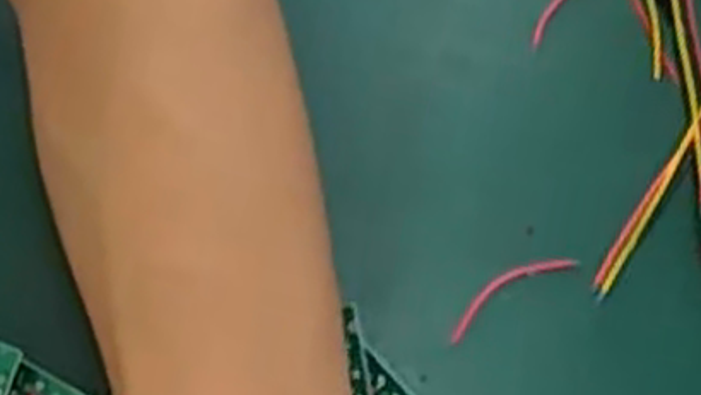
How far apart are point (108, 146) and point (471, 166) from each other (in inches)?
4.74

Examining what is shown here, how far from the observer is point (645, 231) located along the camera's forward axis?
0.363 metres

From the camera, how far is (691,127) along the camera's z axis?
370mm

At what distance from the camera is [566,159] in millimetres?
364

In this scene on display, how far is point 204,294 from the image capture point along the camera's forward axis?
0.271 metres

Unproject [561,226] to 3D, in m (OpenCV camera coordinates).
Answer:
(0.059, 0.008, 0.358)

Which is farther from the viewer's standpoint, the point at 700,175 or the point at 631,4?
the point at 631,4

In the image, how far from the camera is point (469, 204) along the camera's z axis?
365 millimetres

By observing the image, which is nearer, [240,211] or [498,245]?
[240,211]

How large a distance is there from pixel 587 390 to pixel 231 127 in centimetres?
14.1

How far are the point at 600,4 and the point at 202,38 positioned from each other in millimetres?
147

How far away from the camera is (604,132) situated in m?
0.366

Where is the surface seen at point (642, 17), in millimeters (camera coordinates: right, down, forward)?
(90, -56, 389)

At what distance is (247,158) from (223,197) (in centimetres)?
1.2

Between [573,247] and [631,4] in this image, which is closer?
[573,247]

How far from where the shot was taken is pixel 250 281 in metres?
0.270

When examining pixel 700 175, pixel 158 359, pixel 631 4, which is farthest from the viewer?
pixel 631 4

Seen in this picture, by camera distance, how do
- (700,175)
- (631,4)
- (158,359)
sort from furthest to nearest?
(631,4), (700,175), (158,359)

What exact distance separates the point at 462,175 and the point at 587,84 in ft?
0.153

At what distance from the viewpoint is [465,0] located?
386 mm

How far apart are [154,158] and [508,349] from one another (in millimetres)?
124

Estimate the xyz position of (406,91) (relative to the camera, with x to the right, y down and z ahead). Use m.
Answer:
(0.017, -0.032, 0.378)

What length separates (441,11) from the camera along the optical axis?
38.5 cm
